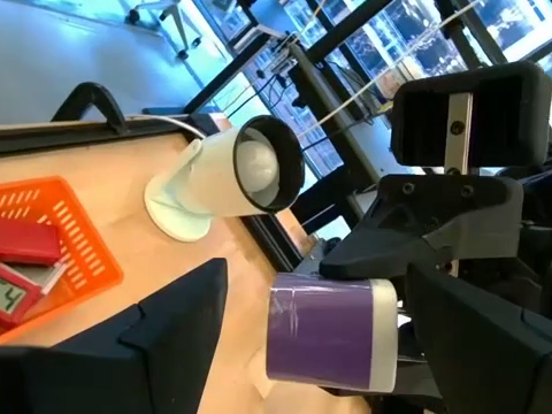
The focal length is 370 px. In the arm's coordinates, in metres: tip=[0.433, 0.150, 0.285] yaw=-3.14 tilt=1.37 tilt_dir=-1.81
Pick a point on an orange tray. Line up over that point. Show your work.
Orange tray: pixel (40, 200)
Spot straight below the gripper: (315, 275)
Offset right in the image ≈ -0.063 m
Offset up in the image ≈ 0.195 m
Image right, in the arm's axes = (cos(yaw), sin(yaw)) = (cos(-3.14), sin(-3.14)) = (-1.000, -0.002)
Image up, in the arm's axes = (-sin(yaw), cos(yaw)) = (0.002, -1.000)
Move = offset right × image right + offset up × image up = -0.063 × (-1.000, -0.002) + 0.195 × (0.002, -1.000) = (0.063, -0.195) m
New position = tip + move = (0.433, 0.150) + (0.063, -0.195) = (0.496, -0.045) m
Distance to move = √(0.063² + (-0.195)²) = 0.205 m
Lined up before moving (within 0.02 m)? 0.205 ≥ 0.02, so no
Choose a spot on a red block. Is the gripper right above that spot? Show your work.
Red block: pixel (9, 240)
Spot straight below the gripper: (315, 275)
Offset right in the image ≈ -0.061 m
Offset up in the image ≈ 0.144 m
Image right, in the arm's axes = (cos(yaw), sin(yaw)) = (cos(-3.14), sin(-3.14)) = (-1.000, -0.002)
Image up, in the arm's axes = (-sin(yaw), cos(yaw)) = (0.002, -1.000)
Move = offset right × image right + offset up × image up = -0.061 × (-1.000, -0.002) + 0.144 × (0.002, -1.000) = (0.061, -0.144) m
New position = tip + move = (0.433, 0.150) + (0.061, -0.144) = (0.494, 0.006) m
Distance to move = √(0.061² + (-0.144)²) = 0.156 m
Lined up (within 0.02 m)? 0.156 ≥ 0.02, so no
